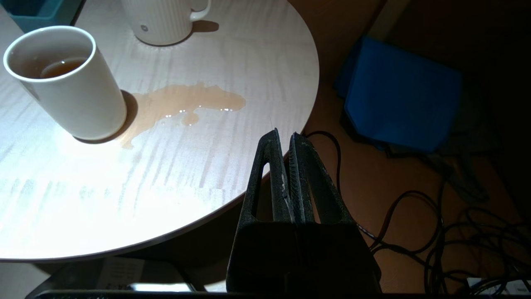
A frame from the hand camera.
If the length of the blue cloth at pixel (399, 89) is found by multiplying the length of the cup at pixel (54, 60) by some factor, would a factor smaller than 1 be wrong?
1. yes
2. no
1. yes

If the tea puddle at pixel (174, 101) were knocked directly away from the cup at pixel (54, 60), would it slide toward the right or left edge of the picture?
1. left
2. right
2. right

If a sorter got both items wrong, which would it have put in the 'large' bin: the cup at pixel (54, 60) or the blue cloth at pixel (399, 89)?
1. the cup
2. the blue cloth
1. the cup

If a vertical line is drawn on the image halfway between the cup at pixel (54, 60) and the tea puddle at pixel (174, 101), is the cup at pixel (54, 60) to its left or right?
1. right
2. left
2. left

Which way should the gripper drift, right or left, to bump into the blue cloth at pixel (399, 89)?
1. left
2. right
2. right

